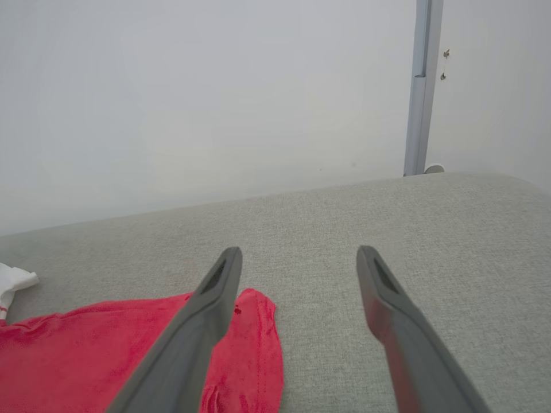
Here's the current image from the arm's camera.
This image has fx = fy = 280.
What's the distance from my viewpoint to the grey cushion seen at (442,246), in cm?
About 26.2 cm.
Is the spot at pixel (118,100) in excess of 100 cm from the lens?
No.
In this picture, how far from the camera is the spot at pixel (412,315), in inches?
About 2.8 in.
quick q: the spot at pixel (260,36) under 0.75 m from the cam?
Yes.
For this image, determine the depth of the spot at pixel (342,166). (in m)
About 0.560 m.
